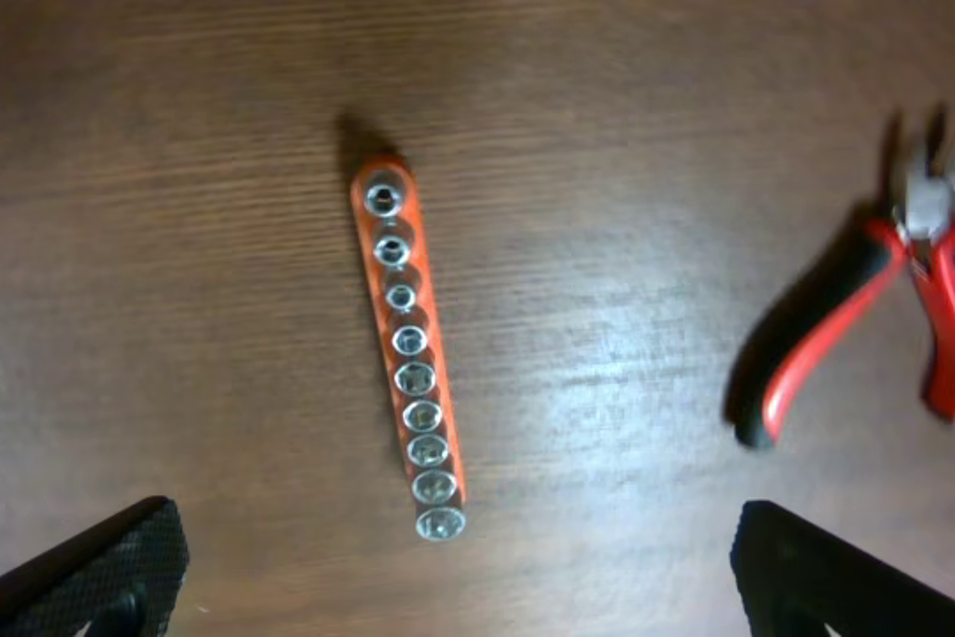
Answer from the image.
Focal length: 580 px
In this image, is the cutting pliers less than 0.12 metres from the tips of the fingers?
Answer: no
